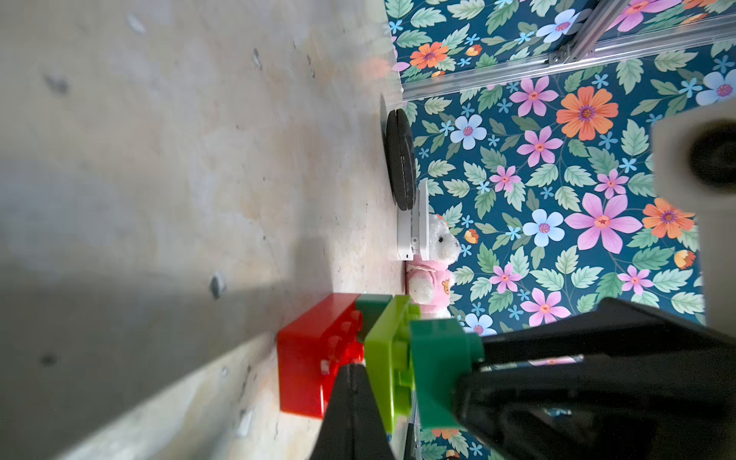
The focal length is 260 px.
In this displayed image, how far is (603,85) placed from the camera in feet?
2.116

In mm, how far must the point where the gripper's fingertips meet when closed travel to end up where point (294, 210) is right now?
71

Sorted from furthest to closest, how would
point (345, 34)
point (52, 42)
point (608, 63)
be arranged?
point (608, 63) → point (345, 34) → point (52, 42)

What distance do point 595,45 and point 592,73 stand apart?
56mm

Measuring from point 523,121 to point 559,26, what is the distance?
0.192 meters

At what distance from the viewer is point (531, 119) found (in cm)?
68.7

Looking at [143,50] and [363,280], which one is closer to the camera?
[143,50]

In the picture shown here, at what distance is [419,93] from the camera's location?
28.76 inches

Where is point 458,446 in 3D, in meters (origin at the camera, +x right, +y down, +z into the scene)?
(0.279, 0.547, 0.697)

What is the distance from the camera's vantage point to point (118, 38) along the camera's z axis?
0.055 meters

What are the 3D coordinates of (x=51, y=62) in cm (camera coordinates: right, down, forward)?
(-5.4, -2.8, 4.6)

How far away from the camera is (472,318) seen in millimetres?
730

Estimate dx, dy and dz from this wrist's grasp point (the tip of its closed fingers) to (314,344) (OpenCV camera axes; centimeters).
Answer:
(-1.6, -0.9, 0.5)

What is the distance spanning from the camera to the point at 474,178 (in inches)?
28.53

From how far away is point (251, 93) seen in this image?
9.5cm

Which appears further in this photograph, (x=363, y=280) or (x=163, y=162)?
(x=363, y=280)

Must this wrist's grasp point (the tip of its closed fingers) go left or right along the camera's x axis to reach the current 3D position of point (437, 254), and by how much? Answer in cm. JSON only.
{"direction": "right", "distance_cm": 17.5}

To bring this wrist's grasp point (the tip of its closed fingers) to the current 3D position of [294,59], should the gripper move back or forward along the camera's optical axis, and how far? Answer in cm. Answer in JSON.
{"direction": "forward", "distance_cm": 3.4}

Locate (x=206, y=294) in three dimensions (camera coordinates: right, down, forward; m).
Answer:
(-0.043, 0.017, 0.074)

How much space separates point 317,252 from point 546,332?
0.382ft

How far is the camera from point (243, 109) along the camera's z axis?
0.298ft

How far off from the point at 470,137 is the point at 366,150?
0.587 m

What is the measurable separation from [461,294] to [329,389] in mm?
718

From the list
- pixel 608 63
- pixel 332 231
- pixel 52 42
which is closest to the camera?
pixel 52 42

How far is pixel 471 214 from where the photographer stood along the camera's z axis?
72.7cm

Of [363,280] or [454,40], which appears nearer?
[363,280]
